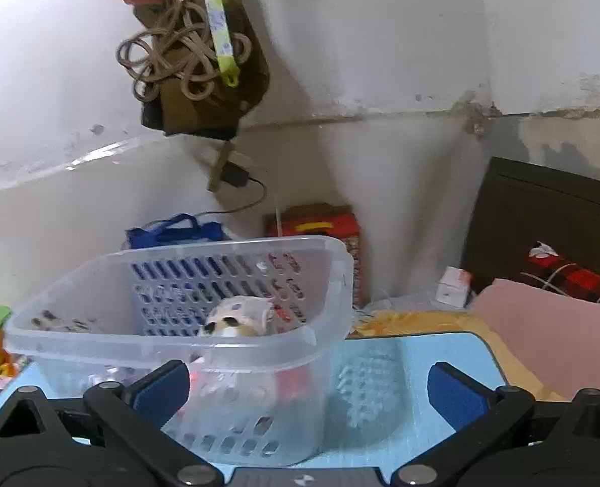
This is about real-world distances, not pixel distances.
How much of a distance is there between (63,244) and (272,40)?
0.81m

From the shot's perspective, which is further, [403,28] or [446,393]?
[403,28]

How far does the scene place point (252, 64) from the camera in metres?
0.72

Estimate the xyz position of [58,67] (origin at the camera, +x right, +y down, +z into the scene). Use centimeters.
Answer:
(-66.3, -50.0, 79.9)

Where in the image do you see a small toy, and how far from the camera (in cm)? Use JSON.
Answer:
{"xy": [239, 317], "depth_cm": 31.8}

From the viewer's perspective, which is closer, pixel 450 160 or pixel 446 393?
pixel 446 393

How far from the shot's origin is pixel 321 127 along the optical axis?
1022mm

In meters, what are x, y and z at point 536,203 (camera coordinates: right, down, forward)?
(0.661, -0.125, 0.906)

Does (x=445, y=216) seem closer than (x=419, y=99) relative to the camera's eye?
No

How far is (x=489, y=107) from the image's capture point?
3.625 ft

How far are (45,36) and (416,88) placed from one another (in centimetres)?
110.5

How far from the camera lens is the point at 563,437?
0.06 metres

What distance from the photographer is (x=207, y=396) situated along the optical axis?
233 mm

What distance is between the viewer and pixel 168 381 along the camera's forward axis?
0.11 meters

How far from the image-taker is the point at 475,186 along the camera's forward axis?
1172 mm

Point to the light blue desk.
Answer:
(440, 357)

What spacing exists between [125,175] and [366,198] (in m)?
0.69

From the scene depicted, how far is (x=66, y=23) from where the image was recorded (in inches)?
30.20

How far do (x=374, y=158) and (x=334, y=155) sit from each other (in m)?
0.13
